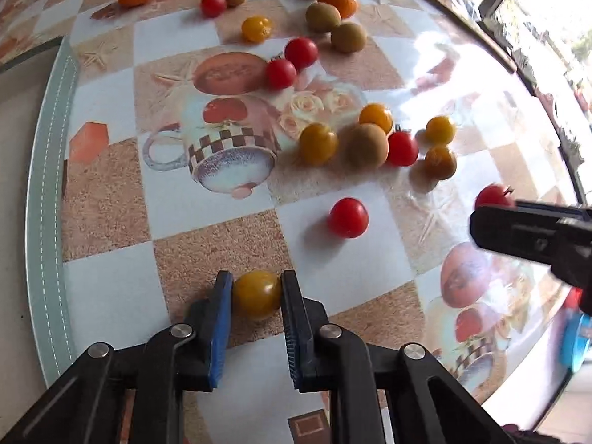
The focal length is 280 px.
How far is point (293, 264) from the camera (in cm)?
13.4
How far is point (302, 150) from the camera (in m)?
0.142
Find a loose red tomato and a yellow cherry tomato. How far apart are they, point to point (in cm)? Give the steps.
Loose red tomato: at (348, 216), depth ≈ 12.7 cm
Yellow cherry tomato: at (257, 294), depth ≈ 11.0 cm
Gap in the image plane ≈ 5.4 cm
Depth gap = 12.7 - 11.0 = 1.7 cm
Distance = √(gap in the image plane² + depth gap²) = √(5.4² + 1.7²) = 5.7 cm
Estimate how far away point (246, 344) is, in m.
0.121
